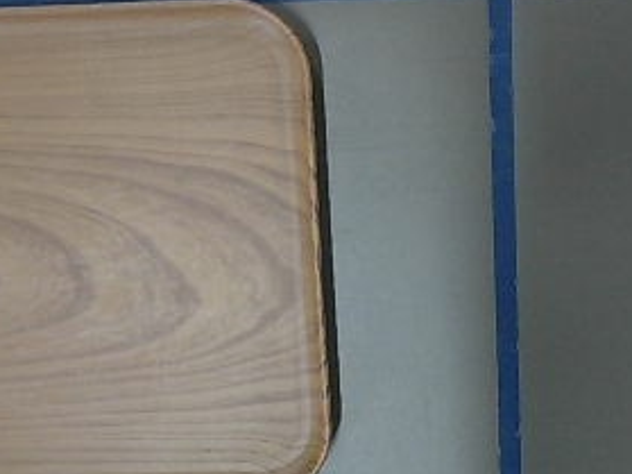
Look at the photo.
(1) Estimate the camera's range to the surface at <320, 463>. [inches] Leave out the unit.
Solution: 19.0
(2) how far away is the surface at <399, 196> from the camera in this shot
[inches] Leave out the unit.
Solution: 18.3
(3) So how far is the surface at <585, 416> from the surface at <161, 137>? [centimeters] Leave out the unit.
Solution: 22.9
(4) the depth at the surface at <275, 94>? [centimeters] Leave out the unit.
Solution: 45.9
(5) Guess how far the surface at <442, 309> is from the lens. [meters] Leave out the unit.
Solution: 0.471
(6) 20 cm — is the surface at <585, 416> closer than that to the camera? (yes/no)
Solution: no
